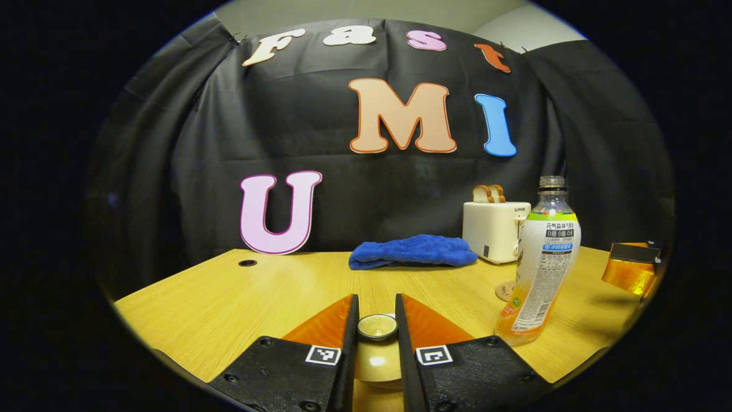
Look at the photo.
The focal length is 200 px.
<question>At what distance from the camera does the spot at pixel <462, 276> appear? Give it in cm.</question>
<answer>34.4 cm</answer>
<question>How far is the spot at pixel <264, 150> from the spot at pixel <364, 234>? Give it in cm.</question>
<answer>46.8 cm</answer>
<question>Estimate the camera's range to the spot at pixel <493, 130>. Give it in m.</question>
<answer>0.565 m</answer>
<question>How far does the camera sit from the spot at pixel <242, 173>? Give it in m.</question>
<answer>0.585 m</answer>
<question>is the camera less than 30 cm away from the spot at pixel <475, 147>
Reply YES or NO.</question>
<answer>NO</answer>
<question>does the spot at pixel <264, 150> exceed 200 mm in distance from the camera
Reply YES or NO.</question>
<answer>YES</answer>
